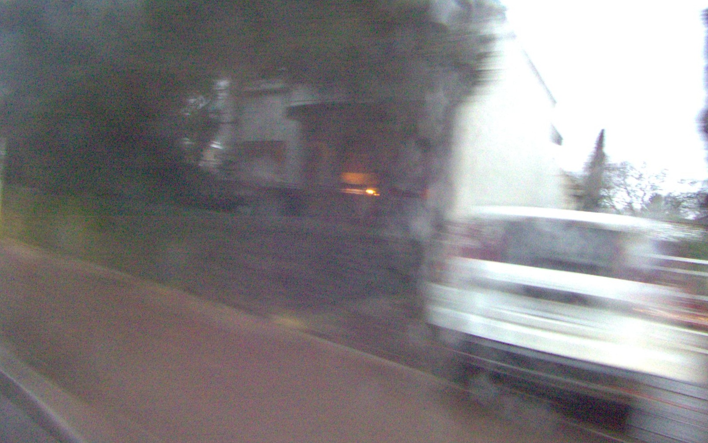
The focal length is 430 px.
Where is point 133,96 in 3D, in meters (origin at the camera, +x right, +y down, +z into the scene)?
(-2.73, -1.49, 5.54)

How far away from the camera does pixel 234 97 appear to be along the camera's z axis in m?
4.62

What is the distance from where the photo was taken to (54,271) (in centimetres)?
742

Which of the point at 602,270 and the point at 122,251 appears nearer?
the point at 602,270

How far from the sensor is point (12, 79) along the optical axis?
23.7ft

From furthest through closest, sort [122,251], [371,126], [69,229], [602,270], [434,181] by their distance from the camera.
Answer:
[434,181]
[69,229]
[122,251]
[371,126]
[602,270]

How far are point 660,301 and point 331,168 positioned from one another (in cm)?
963

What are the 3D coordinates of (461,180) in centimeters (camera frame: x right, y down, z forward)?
(239, -87, 942)

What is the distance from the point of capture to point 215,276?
19.4 ft

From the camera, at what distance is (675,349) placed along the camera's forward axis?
279 centimetres

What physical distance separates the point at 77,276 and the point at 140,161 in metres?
2.06

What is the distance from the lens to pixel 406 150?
18.7ft

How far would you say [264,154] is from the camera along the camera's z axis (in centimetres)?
652

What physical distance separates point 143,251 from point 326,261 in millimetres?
3289

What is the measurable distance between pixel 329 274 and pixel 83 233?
5.19 meters

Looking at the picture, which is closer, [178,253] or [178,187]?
[178,253]

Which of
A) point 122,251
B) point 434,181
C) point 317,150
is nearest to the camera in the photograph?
point 317,150

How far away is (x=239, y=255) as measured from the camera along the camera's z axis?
18.5ft

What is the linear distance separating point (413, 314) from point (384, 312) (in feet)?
1.68

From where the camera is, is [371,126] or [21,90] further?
[21,90]

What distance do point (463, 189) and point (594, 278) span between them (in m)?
6.72

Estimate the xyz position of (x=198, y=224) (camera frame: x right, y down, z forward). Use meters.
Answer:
(-2.20, 0.04, 6.24)

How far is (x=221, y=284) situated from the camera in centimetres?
584
